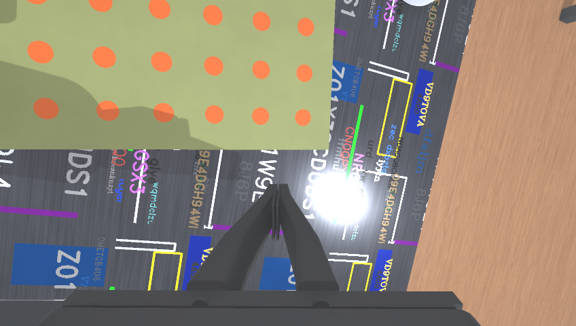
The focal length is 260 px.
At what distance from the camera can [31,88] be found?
174 mm

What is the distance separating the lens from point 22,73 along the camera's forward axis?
171 mm

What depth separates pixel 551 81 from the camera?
110.5 cm

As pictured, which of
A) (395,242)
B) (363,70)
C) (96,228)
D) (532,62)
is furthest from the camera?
(532,62)

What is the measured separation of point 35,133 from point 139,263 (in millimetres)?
116

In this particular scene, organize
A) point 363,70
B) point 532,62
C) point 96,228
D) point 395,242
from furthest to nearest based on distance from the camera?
point 532,62
point 395,242
point 363,70
point 96,228

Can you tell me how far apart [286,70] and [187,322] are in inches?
7.50

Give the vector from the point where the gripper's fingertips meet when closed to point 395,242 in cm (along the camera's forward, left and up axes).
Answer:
(8.9, -11.6, -5.7)

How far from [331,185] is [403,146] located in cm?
8.2

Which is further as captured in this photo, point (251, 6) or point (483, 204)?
point (483, 204)

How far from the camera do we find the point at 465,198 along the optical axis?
42.19 inches

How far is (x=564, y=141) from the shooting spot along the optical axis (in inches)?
46.22

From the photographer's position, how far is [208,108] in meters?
0.20

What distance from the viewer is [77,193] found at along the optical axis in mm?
189

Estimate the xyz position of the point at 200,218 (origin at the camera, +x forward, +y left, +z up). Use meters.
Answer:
(0.213, 0.072, -0.045)

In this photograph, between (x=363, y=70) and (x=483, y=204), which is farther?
(x=483, y=204)

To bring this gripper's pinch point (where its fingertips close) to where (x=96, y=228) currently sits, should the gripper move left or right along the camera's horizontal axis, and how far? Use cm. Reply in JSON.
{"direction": "left", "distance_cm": 13.6}

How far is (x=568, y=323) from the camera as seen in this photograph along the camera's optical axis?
136.7 cm

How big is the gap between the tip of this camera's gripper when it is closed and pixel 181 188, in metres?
0.08

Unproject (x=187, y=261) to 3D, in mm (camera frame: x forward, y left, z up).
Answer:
(215, 83, -81)

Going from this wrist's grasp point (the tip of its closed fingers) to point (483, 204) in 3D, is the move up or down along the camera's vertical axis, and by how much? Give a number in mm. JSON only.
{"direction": "down", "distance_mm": 149}

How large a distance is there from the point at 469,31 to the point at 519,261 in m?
1.04

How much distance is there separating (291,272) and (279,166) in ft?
0.33

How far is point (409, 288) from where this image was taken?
106.1 cm

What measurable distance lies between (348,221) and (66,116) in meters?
0.24

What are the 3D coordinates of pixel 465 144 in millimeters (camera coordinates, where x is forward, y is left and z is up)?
(1034, -701, 74)

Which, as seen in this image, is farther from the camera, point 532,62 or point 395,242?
point 532,62
